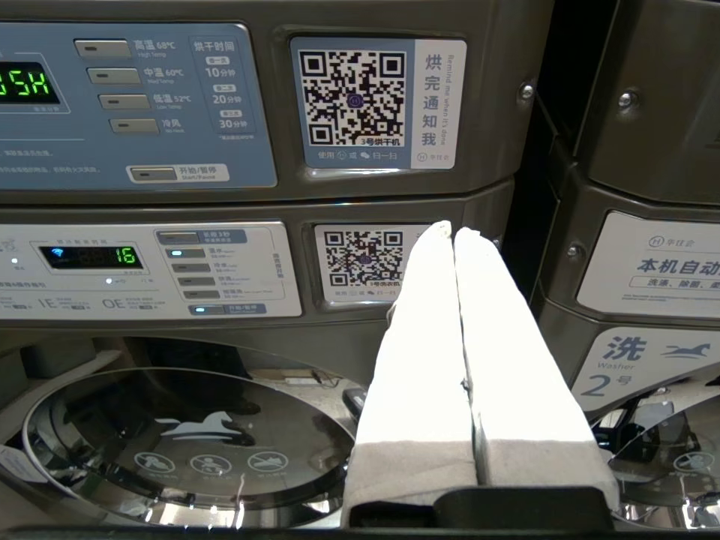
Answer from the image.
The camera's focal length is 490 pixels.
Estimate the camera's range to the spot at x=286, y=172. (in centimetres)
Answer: 33.5 cm
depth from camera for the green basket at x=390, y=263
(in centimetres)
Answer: no green basket in this image
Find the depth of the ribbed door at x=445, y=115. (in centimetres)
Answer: ribbed door not visible
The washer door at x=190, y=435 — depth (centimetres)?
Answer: 63.6 cm
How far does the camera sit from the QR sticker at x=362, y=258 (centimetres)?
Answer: 39.5 cm
